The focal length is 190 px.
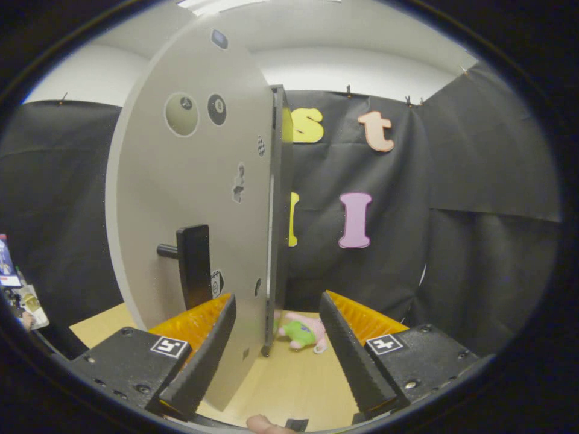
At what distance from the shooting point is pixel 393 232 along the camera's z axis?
2.986 feet

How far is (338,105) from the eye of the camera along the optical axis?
89.7 centimetres

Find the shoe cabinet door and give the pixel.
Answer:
[192,192]

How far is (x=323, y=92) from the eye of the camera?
0.899 metres

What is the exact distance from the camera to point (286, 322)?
0.651 metres

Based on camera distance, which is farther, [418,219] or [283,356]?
[418,219]

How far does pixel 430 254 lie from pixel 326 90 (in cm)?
121.7

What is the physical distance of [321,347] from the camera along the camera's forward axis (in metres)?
0.564

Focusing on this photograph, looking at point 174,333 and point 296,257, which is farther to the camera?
point 296,257

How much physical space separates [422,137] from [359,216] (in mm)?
684

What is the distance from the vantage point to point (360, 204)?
3.040 ft

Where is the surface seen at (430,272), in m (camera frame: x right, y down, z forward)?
(0.763, 0.330, 0.779)

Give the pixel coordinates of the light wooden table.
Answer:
(294, 386)

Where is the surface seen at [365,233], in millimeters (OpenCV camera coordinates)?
(391, 95, 937)

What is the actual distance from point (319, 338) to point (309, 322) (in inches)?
3.50

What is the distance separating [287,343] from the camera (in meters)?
0.603

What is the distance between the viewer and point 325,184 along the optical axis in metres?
0.953

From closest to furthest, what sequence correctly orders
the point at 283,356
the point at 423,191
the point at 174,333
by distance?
the point at 174,333
the point at 283,356
the point at 423,191

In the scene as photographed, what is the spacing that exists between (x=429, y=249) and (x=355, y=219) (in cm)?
48.3
